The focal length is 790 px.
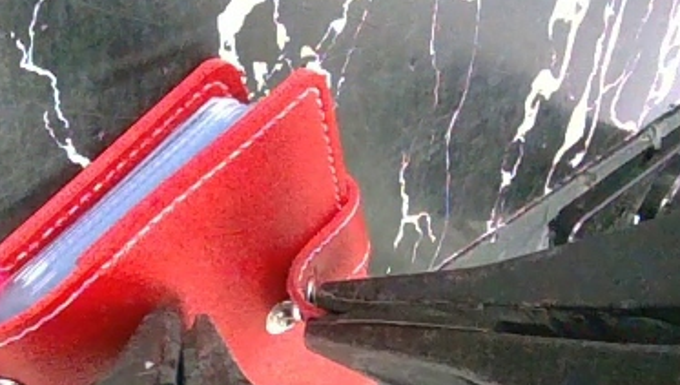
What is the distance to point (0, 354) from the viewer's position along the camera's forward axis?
11.7 cm

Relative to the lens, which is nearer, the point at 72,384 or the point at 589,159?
the point at 72,384

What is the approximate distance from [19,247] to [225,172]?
38mm

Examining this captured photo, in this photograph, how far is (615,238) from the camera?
0.127 metres

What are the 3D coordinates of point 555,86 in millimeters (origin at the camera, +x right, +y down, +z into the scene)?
(69, -35, 280)

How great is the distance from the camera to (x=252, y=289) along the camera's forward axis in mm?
157

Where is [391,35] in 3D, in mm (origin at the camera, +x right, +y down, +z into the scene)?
(11, -37, 194)

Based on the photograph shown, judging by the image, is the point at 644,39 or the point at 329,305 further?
the point at 644,39

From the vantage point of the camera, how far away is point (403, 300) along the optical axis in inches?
5.78

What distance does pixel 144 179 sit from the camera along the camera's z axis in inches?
5.33

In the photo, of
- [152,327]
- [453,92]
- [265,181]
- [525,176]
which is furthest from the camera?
[525,176]

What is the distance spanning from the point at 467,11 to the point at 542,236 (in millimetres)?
140

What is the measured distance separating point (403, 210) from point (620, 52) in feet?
0.414

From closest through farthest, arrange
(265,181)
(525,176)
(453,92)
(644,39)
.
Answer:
(265,181) → (453,92) → (525,176) → (644,39)

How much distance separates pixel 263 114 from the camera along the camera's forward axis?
141mm

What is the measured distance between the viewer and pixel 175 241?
0.440ft

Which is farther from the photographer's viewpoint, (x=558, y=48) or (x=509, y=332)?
(x=558, y=48)

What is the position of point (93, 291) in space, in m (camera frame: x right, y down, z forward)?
(-0.040, 0.016, 0.123)

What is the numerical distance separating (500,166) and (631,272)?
0.497ft

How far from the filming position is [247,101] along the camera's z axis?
16.0 cm

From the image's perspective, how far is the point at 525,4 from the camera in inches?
9.42

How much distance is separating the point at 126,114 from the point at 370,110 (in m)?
0.076

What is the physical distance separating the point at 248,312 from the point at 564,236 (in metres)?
0.209
